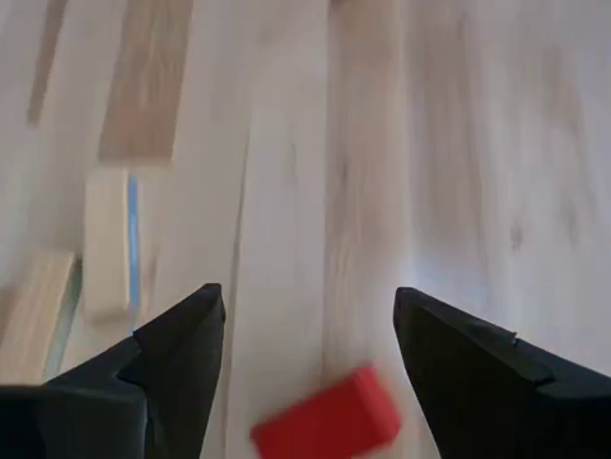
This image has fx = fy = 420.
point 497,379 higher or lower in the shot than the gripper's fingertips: lower
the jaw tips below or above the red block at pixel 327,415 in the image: above
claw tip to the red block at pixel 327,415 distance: 3.3in
